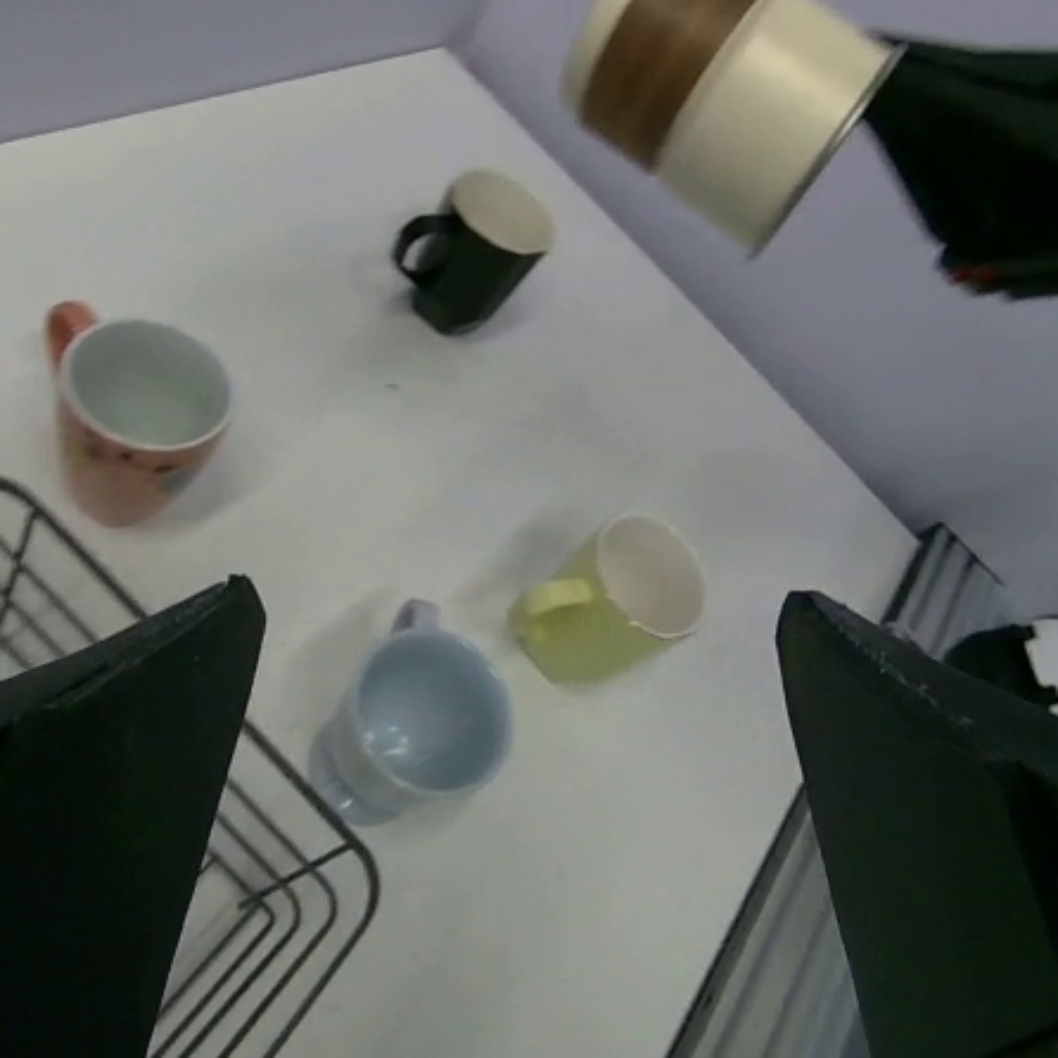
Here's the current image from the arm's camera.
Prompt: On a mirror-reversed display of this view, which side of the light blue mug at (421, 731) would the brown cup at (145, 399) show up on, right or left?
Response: right

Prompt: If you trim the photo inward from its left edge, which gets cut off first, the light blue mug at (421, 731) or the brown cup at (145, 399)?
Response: the brown cup

